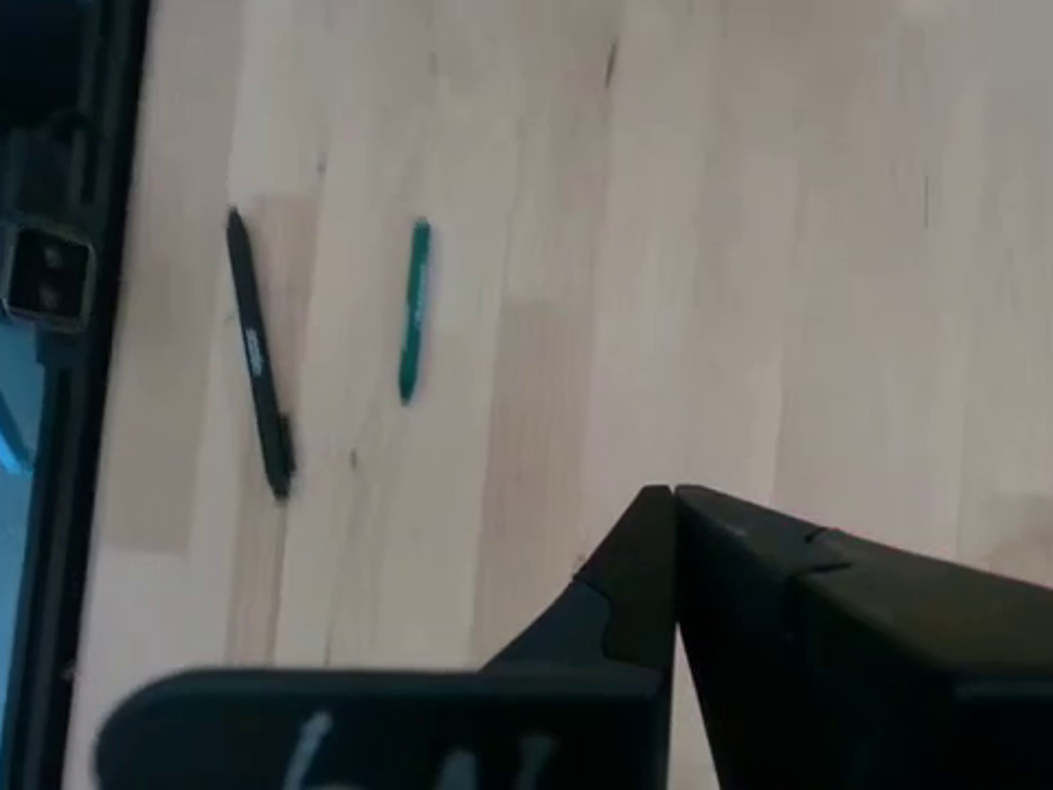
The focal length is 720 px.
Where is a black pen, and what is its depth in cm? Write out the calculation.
Position in the image: (275, 426)
Edge pixels: (233, 207), (286, 496)
Apparent size = sqrt((286 - 233)^2 + (496 - 207)^2) = 294 px
Physical size ≈ 14.5 cm
Depth = focal length * physical size / apparent size = 720 * 14.5 / 294 = 35.5 cm
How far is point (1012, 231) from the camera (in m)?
0.36
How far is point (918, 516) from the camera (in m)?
0.36
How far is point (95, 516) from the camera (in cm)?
35.1
